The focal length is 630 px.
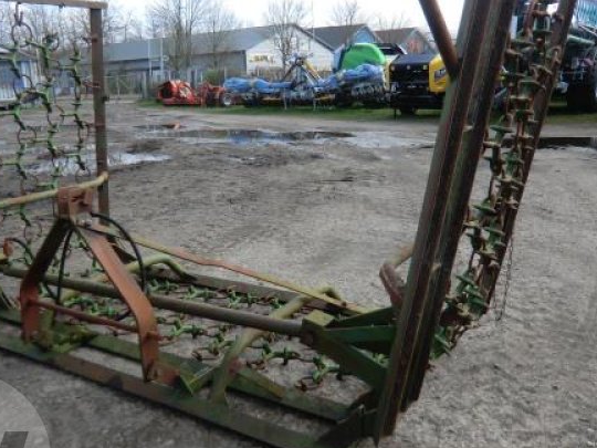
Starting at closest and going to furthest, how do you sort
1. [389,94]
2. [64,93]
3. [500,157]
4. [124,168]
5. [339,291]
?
[500,157], [339,291], [64,93], [124,168], [389,94]

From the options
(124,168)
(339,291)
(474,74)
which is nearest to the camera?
(474,74)

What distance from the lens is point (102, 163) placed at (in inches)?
156

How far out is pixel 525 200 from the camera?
6.71m

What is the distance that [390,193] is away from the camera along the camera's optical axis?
7.34 m

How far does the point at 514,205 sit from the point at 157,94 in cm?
3113

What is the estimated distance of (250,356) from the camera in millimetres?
3181

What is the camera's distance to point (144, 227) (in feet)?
19.4

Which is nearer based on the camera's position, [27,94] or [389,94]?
[27,94]

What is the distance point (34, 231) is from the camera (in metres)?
5.90

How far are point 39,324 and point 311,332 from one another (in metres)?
1.56

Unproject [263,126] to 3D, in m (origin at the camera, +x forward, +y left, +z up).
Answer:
(16.60, 0.92, 2.54)

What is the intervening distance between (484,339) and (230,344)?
4.40 feet

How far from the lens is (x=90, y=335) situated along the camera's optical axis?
324 centimetres

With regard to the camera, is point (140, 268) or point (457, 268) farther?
point (457, 268)

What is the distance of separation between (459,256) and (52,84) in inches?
121

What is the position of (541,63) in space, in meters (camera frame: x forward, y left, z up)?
(2.62, -0.97, 0.64)

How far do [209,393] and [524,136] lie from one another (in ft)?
5.58

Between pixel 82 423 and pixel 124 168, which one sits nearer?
pixel 82 423

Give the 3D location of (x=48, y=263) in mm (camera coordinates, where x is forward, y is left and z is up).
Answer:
(2873, 1160, -184)

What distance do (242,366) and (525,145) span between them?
5.04ft

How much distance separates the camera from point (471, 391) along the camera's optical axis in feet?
9.34

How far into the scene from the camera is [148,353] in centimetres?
264
